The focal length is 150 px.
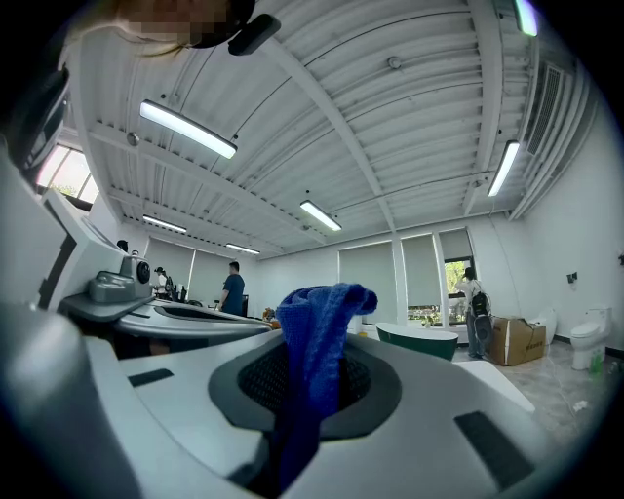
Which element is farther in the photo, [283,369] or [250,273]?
[250,273]

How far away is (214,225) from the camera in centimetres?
365.2

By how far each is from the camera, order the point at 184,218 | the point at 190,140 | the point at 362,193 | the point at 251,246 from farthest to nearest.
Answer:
1. the point at 251,246
2. the point at 184,218
3. the point at 362,193
4. the point at 190,140

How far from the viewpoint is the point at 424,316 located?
282.2cm

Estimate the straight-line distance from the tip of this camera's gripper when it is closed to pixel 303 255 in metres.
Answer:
4.83

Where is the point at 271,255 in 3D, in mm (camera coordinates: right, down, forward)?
(-1422, -100, 5531)

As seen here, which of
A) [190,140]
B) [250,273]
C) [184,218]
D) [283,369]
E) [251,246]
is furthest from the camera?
[250,273]

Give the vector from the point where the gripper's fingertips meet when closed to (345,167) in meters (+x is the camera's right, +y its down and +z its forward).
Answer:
(0.547, -1.400, 1.839)

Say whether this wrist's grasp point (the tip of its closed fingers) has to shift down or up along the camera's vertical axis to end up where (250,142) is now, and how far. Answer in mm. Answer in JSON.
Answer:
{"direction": "up", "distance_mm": 1549}

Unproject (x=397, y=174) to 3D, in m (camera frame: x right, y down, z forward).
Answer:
(1.402, -1.329, 1.965)

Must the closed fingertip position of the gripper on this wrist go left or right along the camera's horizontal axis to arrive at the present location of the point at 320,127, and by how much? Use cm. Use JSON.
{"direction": "right", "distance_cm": 13.8}

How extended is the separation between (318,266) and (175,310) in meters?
4.48

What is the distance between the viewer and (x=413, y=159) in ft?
5.33

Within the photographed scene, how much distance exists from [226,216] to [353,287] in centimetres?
399.5

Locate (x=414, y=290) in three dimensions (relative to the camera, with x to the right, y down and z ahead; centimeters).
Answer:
(250.0, 76.5, 302.5)

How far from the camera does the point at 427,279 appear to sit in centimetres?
290.6

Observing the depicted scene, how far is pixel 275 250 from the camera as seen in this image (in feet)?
16.94

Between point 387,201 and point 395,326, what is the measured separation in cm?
233.1

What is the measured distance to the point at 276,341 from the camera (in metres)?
0.08

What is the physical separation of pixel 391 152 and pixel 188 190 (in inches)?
140.13

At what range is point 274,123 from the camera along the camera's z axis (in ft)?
4.34

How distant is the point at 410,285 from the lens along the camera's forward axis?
10.185ft

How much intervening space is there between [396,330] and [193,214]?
4995 millimetres

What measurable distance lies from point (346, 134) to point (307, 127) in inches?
18.32

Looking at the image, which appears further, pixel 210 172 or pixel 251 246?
pixel 251 246

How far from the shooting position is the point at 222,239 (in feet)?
14.76

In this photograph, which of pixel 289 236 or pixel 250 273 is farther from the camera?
pixel 250 273
